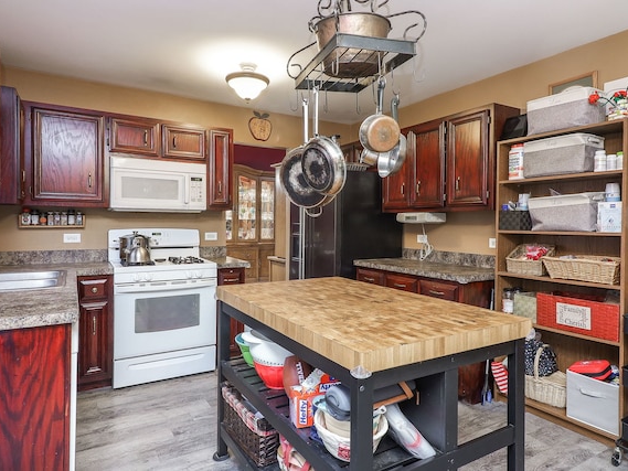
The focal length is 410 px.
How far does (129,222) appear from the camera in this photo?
3842 millimetres

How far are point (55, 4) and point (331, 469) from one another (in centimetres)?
286

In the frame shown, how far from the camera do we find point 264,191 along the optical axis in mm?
7017

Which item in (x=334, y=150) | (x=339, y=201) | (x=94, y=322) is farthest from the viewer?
(x=339, y=201)

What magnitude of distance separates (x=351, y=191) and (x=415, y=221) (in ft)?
2.24

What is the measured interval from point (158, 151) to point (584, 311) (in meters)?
3.48

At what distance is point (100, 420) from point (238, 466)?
3.64ft

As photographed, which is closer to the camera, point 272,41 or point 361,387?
point 361,387

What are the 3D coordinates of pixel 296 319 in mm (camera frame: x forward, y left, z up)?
(1505, 65, -310)

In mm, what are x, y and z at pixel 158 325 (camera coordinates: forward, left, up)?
(3301, 1262, -733)

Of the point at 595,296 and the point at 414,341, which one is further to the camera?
the point at 595,296

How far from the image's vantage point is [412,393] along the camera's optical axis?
4.75ft

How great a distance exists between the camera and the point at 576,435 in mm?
2549

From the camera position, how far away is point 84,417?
2717mm

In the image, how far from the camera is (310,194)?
2.39 meters

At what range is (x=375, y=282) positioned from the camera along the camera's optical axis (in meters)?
3.75

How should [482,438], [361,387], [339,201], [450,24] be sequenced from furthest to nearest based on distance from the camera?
[339,201] > [450,24] > [482,438] > [361,387]

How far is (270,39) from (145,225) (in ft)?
6.95

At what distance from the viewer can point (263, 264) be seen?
696cm

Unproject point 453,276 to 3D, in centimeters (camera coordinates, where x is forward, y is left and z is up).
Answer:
(298, -102, -30)

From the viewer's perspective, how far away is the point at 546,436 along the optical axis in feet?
8.32

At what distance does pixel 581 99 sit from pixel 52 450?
10.9 feet

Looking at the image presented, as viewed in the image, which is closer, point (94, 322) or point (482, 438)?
point (482, 438)
